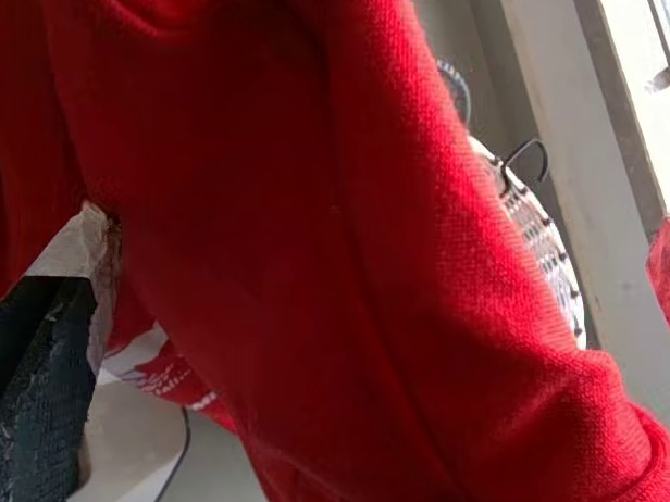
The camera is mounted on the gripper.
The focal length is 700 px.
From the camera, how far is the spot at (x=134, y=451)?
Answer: about 650 mm
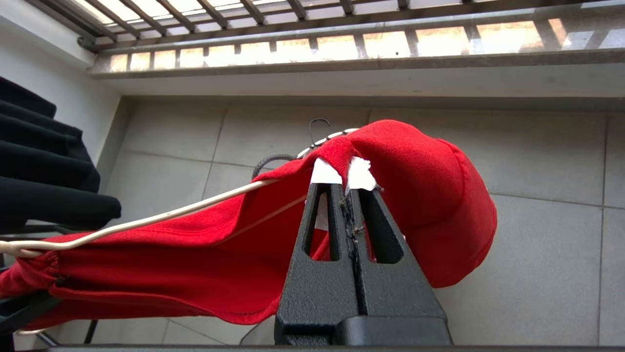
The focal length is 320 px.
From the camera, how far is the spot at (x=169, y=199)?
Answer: about 1294 mm
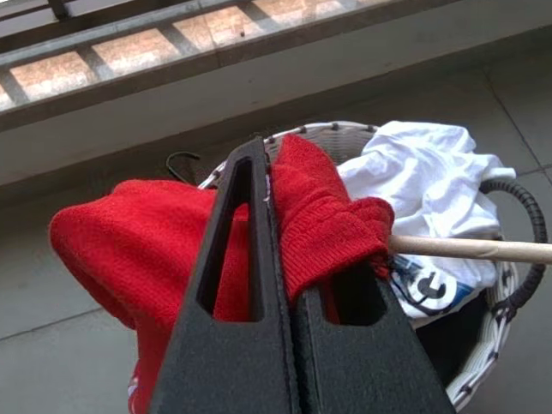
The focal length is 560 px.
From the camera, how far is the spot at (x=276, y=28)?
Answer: about 820 mm
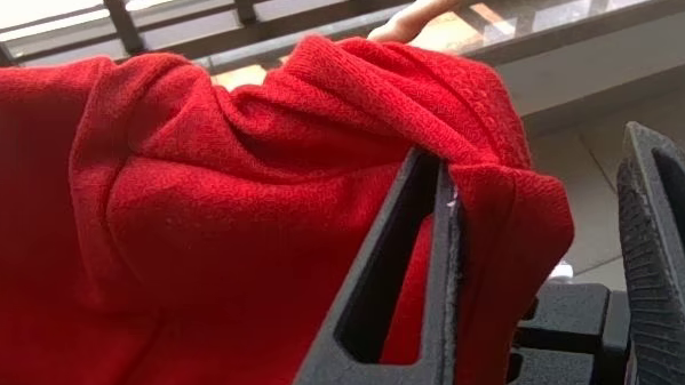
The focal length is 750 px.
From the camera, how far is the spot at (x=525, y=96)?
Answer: about 1056 mm
